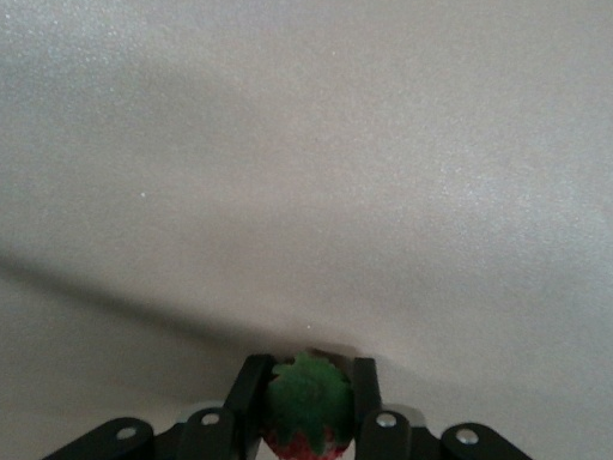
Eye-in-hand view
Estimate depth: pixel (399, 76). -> roughly 14.1 centimetres
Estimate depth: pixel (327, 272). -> roughly 15.1 centimetres
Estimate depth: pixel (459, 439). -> roughly 10.7 centimetres
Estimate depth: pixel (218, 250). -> roughly 14.8 centimetres
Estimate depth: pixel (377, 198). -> roughly 14.8 centimetres
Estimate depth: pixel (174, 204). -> roughly 14.4 centimetres
